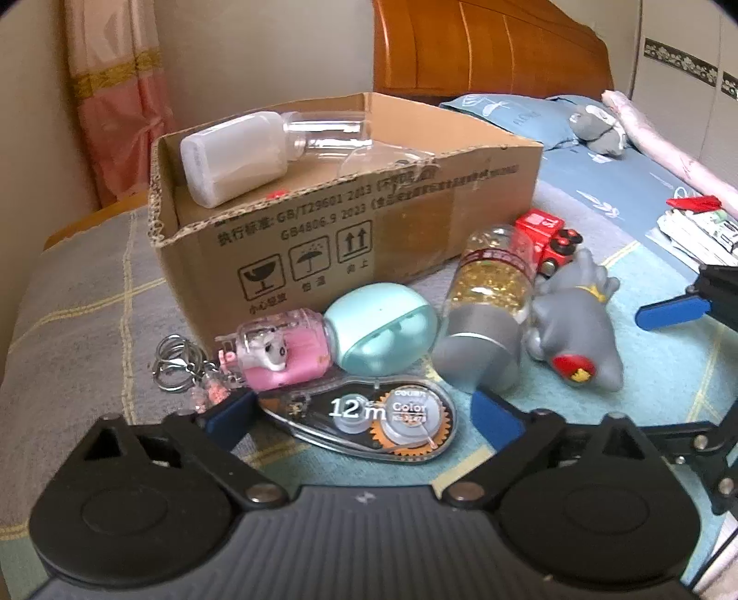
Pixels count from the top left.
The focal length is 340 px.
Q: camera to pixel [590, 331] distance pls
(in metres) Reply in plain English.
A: In camera coordinates, pixel [590, 331] has a depth of 0.134 m.
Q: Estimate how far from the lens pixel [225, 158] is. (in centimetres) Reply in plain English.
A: Pixel [225, 158] sits 23.6 cm from the camera.
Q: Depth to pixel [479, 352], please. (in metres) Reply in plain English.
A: From the viewpoint of this photo, pixel [479, 352] is 0.134 m away.
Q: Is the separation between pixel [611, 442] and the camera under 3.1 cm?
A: Nope.
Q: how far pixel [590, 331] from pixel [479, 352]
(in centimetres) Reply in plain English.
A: Pixel [590, 331] and pixel [479, 352] sit about 5.8 cm from each other.
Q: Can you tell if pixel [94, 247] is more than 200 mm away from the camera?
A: Yep.
